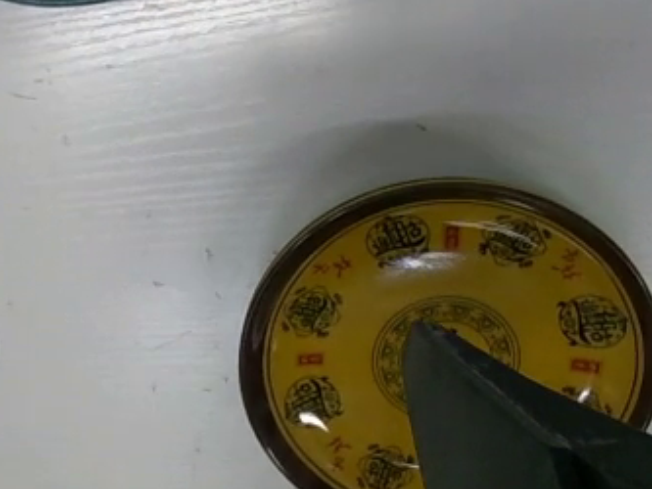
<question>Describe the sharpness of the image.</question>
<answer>Somewhat soft and low-resolution.</answer>
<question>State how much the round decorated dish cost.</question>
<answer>Can't tell from the photo.</answer>
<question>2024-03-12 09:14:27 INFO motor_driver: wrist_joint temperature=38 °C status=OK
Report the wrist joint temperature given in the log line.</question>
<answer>38 °C</answer>
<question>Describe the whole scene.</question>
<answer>A yellow plate with a dark brown rim and black and red decorations sits on a white surface with a faint wood-grain texture. A dark, pointed gripper part reaches in from the lower right and covers some of the plate. Small specks are scattered on the surface, and the edge of something dark shows at the top left.</answer>
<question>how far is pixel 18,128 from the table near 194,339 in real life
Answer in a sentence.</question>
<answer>The actual distance between the table near 194,339 and pixel 18,128 is close to 0.112 metres.</answer>
